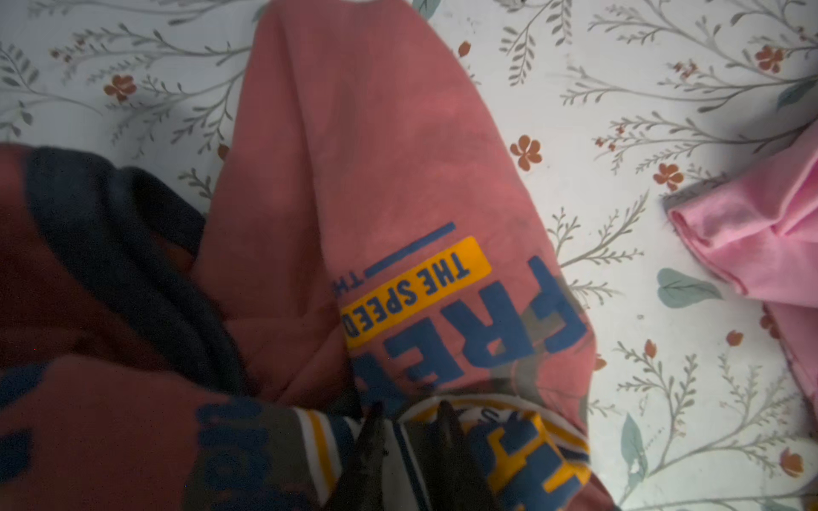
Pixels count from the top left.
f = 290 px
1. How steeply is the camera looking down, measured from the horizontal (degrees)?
82
